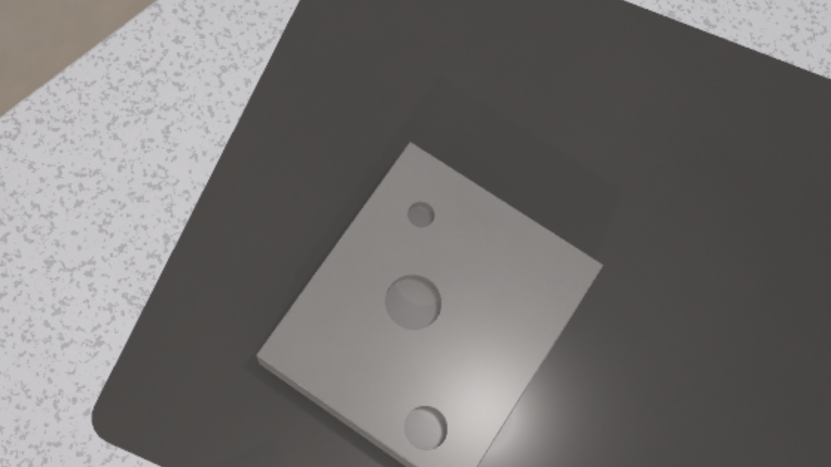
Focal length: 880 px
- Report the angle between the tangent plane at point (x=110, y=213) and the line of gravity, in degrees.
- about 90°
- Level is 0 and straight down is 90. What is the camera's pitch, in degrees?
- about 71°
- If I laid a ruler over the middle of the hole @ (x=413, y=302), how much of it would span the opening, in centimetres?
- about 2 cm
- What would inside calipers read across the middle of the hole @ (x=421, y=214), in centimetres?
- about 1 cm
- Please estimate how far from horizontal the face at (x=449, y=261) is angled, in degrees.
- about 0°
